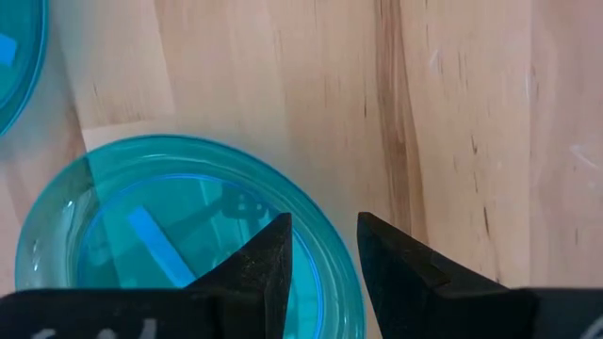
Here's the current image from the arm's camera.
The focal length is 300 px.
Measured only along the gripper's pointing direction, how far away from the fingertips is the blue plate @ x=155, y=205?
28 millimetres.
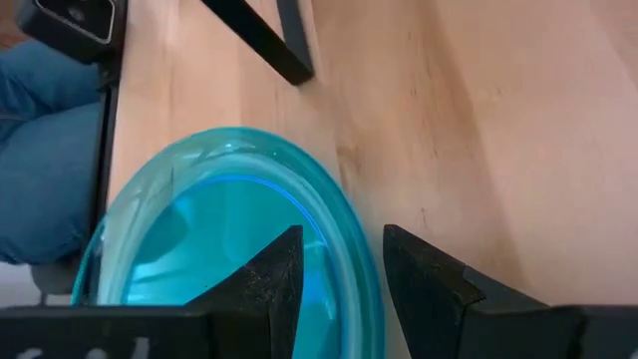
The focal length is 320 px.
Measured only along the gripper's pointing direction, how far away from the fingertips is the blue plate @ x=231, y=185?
41 millimetres.
